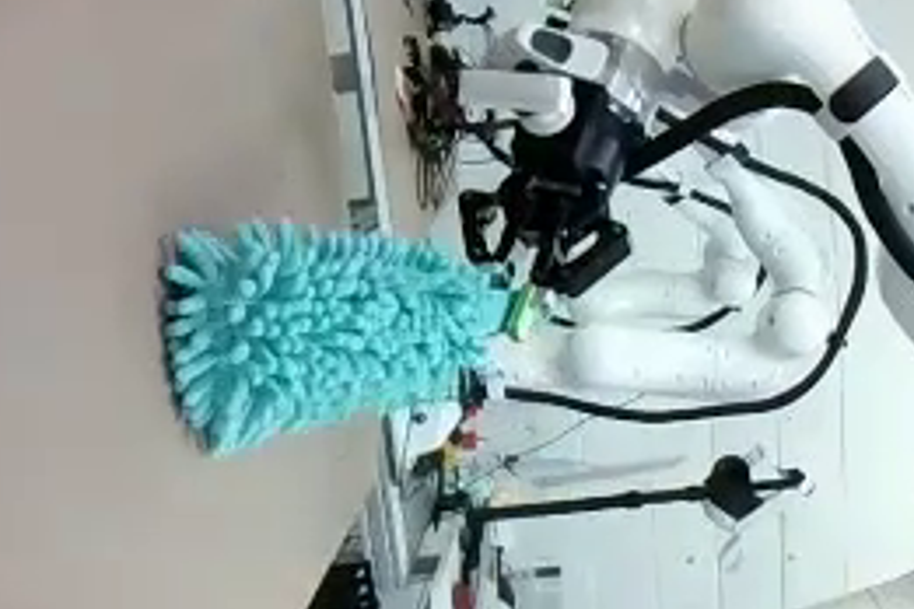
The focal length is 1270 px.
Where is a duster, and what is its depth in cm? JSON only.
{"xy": [320, 330], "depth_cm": 62.0}
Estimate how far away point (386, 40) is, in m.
1.998
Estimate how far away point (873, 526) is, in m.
3.446
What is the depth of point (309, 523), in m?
0.795
